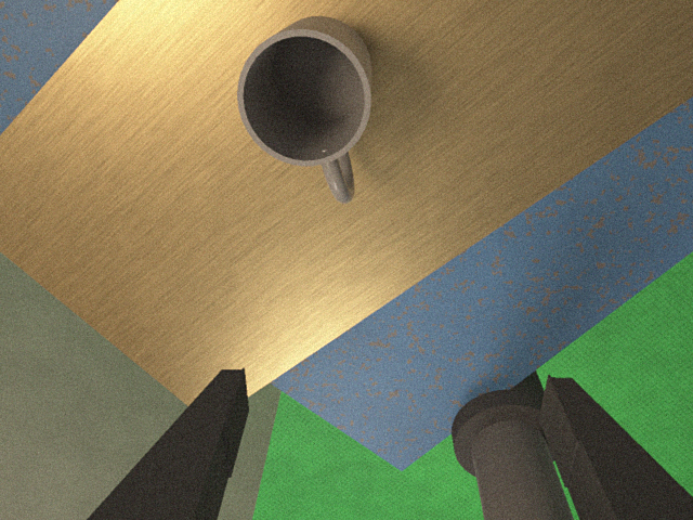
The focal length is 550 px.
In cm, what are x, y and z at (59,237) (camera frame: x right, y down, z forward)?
(-21.6, -1.7, 41.7)

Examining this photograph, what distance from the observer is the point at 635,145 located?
367 millimetres

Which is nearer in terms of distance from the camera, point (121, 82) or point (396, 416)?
point (121, 82)

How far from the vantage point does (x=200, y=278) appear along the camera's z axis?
42.8 centimetres

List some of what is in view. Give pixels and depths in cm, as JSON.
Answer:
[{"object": "mug", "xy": [309, 98], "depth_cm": 35.7}]

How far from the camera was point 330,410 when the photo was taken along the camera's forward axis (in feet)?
1.592

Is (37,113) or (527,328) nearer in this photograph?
(37,113)

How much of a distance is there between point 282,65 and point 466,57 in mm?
115

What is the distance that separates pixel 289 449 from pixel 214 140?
1.113m

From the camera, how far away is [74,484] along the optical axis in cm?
60.7

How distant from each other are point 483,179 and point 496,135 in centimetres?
3.1

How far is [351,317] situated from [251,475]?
1.493ft

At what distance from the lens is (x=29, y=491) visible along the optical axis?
1.875ft

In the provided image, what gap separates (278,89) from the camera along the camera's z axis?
355mm

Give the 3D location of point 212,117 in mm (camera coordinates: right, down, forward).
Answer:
(-89, -95, 370)

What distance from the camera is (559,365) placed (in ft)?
3.925

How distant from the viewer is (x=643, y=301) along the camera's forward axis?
3.656 ft

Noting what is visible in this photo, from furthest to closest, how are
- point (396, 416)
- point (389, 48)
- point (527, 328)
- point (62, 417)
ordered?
point (62, 417) > point (396, 416) > point (527, 328) > point (389, 48)
